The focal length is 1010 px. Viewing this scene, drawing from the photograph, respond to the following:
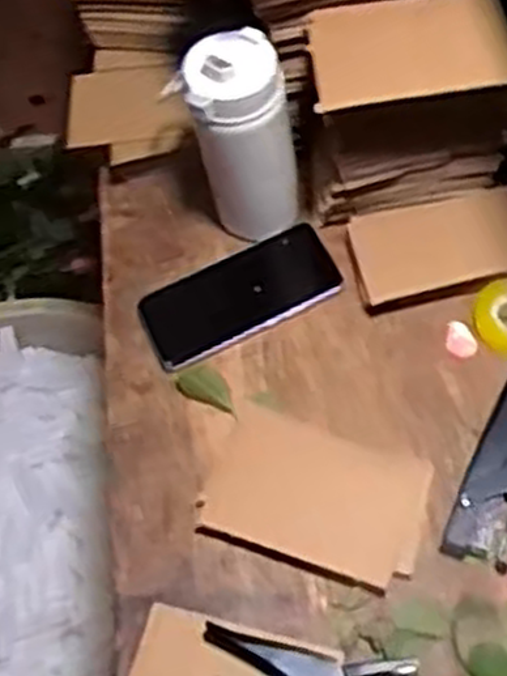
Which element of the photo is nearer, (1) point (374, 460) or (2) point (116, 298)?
(1) point (374, 460)

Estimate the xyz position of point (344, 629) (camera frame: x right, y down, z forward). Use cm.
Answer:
(6.2, 19.3, 70.5)

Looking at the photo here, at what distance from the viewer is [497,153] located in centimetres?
80.1

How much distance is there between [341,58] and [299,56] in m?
0.07

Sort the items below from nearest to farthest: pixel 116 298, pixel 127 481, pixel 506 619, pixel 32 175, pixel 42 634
pixel 506 619 → pixel 127 481 → pixel 116 298 → pixel 42 634 → pixel 32 175

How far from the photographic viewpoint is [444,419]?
77.2cm

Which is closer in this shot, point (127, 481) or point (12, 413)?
point (127, 481)

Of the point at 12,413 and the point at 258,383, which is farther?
the point at 12,413

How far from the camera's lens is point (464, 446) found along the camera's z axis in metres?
0.75

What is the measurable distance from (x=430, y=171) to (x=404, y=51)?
0.403 feet

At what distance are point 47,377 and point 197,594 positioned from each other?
0.74 meters

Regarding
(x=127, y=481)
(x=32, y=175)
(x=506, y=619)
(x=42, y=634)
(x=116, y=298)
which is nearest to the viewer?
(x=506, y=619)

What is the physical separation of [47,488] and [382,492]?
716 millimetres

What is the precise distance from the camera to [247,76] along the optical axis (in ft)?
2.36

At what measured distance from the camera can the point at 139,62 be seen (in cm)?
93.6

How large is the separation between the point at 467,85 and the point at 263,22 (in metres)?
0.17

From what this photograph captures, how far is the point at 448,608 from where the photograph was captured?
2.284 feet

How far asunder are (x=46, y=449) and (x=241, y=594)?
2.214 ft

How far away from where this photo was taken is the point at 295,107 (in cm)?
83.2

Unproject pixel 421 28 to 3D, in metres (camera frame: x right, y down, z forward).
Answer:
(0.122, -0.226, 0.716)

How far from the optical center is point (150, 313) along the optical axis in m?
0.84

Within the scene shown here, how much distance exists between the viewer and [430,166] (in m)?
0.80

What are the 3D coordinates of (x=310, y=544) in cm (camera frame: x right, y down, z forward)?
(4.0, 14.1, 72.4)
